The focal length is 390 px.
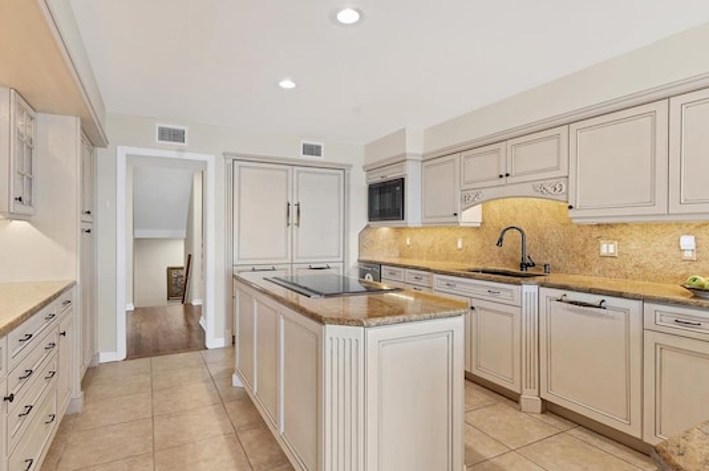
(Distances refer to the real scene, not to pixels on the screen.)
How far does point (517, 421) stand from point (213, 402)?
86.9 inches

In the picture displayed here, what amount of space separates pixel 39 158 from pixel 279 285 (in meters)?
1.96

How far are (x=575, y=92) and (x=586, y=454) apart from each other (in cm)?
243

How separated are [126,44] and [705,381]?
385cm

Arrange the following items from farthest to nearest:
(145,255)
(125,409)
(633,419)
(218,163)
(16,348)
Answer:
(145,255) → (218,163) → (125,409) → (633,419) → (16,348)

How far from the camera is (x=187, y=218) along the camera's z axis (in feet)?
25.1

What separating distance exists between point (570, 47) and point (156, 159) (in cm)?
386

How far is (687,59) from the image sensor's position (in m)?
2.39

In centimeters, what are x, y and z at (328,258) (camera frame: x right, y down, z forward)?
(-34, 30, 503)

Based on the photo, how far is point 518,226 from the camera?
3.74 metres

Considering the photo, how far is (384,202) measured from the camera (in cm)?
488

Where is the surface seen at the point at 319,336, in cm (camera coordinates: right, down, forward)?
(-15, 43, 164)

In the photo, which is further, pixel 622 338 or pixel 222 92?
pixel 222 92

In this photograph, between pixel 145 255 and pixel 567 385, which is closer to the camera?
pixel 567 385

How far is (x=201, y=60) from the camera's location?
275 centimetres

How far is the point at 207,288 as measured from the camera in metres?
4.31

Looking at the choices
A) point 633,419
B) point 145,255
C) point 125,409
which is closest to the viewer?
point 633,419

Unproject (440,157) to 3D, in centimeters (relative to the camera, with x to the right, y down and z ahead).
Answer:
(91, -84, 426)

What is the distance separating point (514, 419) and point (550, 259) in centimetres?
141

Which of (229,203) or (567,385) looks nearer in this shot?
(567,385)

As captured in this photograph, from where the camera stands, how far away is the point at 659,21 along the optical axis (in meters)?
2.32

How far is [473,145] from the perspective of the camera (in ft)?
12.5

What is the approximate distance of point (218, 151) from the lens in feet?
14.2
